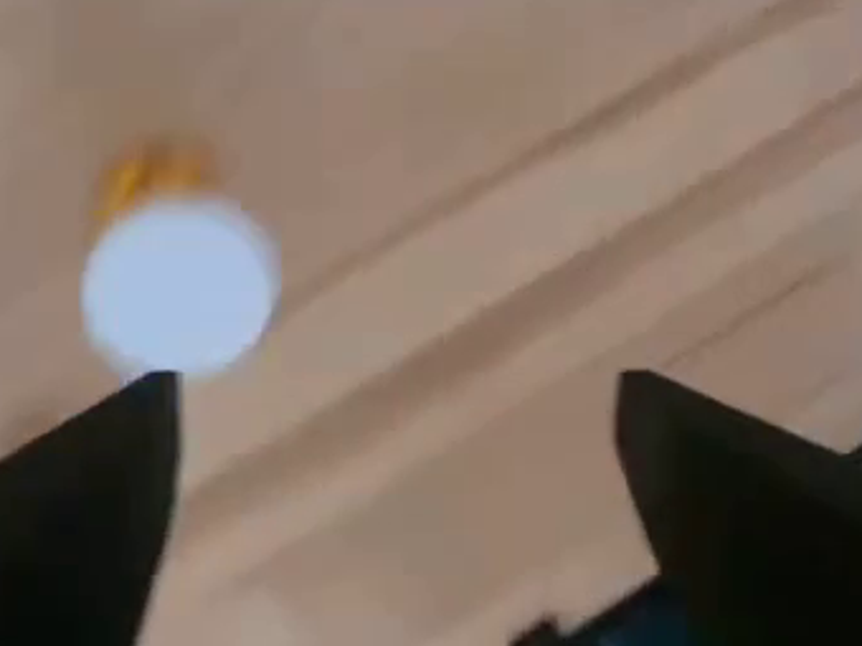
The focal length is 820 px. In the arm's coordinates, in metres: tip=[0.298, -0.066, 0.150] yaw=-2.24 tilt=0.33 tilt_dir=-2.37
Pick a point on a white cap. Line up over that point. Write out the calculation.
White cap: at (183, 282)
Where the gripper would land: (191, 141)
Error right in the image ≈ -0.015 m
Error up in the image ≈ -0.018 m
Image right, in the arm's axes = (cos(yaw), sin(yaw)) = (cos(-2.24), sin(-2.24)) = (-0.620, -0.784)
Image up, in the arm's axes = (-sin(yaw), cos(yaw)) = (0.784, -0.620)
Move = error right × image right + error up × image up = -0.015 × (-0.620, -0.784) + (-0.018) × (0.784, -0.620) = (-0.005, 0.023) m
Target = tip + move = (0.298, -0.066) + (-0.005, 0.023) = (0.293, -0.043) m
Distance to move = √((-0.005)² + 0.023²) = 0.024 m
Lined up before moving (within 0.02 m)? 0.024 ≥ 0.02, so no
